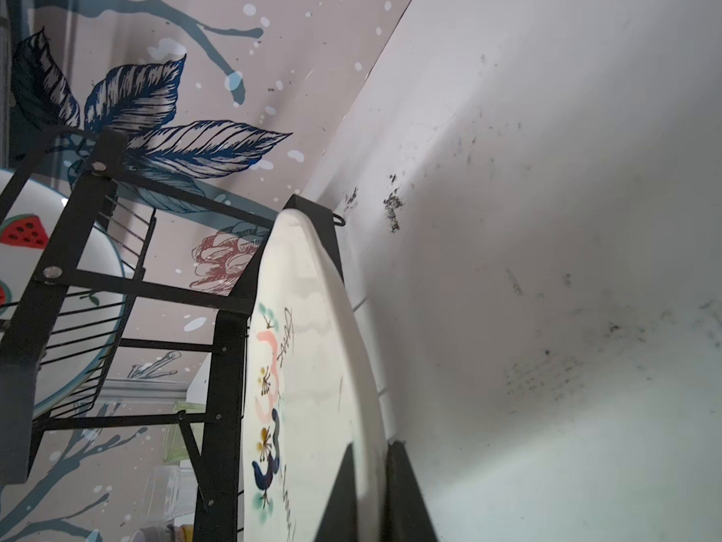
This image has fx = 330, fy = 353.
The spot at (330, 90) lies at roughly 0.506 m from the camera.
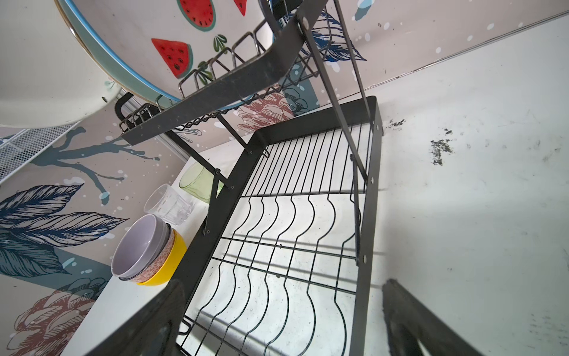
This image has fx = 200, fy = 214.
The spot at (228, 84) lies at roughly 0.137 m from the camera.
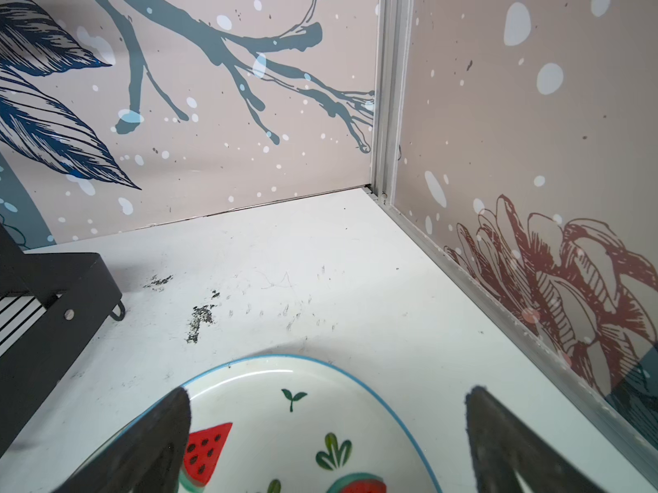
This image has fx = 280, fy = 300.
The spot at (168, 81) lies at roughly 0.395 m from the camera.
